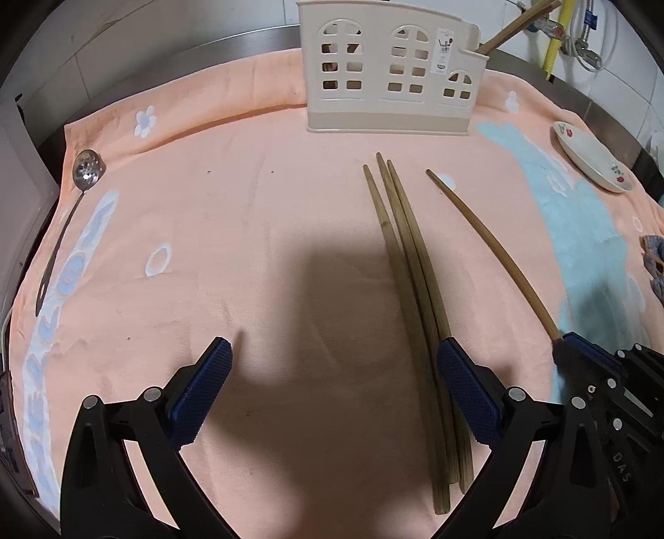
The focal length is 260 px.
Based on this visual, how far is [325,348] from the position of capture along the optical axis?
12.2cm

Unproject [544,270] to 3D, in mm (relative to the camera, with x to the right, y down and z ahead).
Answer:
(157, 2, 144)

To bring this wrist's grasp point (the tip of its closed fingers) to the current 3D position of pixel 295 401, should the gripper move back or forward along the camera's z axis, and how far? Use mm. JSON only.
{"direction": "back", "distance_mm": 23}

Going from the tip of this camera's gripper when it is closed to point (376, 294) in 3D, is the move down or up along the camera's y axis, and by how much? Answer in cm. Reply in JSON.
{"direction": "up", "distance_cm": 2.1}

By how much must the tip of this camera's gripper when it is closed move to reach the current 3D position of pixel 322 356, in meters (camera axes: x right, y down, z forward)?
(-0.006, 0.008, -0.010)

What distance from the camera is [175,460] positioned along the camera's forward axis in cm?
3.9

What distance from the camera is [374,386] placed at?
0.366 ft

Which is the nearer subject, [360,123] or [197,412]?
[197,412]

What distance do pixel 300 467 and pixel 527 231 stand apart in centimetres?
22.5

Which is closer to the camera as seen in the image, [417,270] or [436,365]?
[436,365]

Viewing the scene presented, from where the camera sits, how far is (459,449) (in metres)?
0.090

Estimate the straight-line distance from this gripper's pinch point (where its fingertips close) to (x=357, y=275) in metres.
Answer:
0.036

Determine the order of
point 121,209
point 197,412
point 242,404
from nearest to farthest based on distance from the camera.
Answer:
point 197,412 < point 242,404 < point 121,209

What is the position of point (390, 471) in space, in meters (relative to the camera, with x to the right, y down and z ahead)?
(0.025, 0.093, 0.088)

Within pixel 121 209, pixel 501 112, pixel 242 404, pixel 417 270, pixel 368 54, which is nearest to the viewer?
pixel 242 404

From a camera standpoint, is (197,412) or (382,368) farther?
(382,368)

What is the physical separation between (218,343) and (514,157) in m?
0.337

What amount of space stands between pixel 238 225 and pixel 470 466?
0.665 ft

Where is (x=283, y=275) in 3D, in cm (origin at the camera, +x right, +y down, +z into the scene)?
(-3.0, 0.4, 14.5)

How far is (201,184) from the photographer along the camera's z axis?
7.72 inches

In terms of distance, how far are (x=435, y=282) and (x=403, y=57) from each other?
202mm

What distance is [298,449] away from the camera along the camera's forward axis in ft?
0.312

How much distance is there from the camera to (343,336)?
0.412 ft

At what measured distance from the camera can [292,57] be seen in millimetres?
225

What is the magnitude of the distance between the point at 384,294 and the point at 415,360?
1.56 inches

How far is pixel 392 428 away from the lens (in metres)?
0.100

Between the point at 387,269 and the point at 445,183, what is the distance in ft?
0.348
